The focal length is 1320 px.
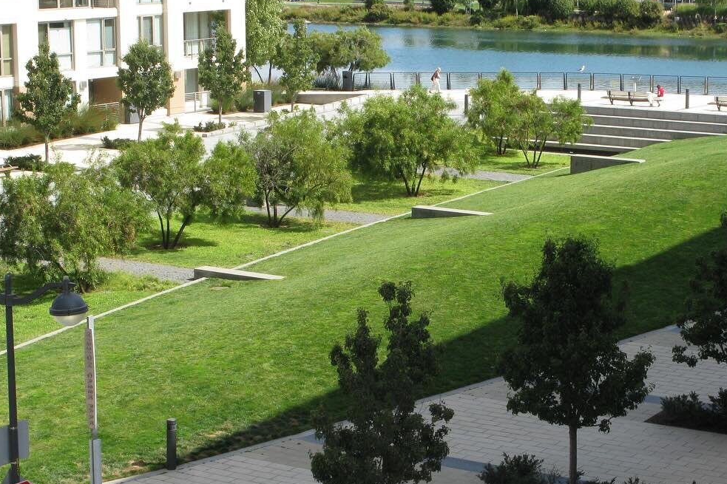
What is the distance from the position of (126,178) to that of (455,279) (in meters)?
8.10

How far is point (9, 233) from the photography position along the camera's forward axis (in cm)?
2294

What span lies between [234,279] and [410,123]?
9.66 meters

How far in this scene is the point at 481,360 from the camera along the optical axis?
1858 cm

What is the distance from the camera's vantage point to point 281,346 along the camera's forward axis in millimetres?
19057

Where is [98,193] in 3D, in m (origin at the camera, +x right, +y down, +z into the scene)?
(-4.81, -0.87, 24.19)

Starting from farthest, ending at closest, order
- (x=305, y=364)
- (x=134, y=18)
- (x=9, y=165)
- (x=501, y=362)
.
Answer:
(x=134, y=18) → (x=9, y=165) → (x=305, y=364) → (x=501, y=362)

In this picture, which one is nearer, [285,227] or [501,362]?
[501,362]

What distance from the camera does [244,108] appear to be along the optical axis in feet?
162

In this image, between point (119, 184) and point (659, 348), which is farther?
point (119, 184)

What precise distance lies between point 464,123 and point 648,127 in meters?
5.92

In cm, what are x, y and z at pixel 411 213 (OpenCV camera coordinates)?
(111, -66, 3051)

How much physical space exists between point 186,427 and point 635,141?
2508 centimetres

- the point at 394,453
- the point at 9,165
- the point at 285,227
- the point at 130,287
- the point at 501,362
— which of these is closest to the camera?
the point at 394,453

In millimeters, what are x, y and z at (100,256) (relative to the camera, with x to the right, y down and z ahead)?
(-4741, 252, 24084)

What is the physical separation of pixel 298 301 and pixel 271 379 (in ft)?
11.1

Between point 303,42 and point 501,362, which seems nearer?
point 501,362

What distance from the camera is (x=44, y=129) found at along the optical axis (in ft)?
124

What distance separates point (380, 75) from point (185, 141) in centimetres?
3260

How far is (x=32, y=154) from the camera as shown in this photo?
3892cm

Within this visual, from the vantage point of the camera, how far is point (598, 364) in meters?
13.1

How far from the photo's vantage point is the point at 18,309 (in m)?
23.2

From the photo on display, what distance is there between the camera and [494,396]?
17.3 metres
